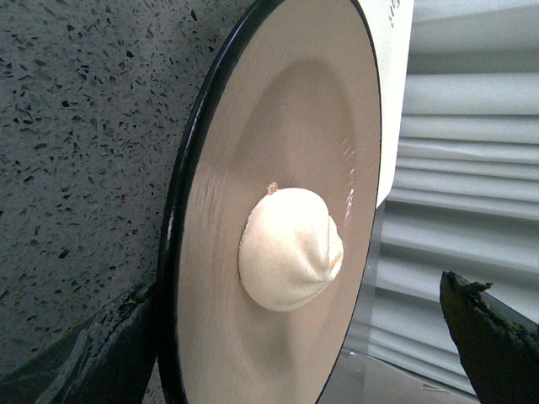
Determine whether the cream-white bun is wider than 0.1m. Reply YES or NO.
NO
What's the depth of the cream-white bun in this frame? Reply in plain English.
0.135m from the camera.
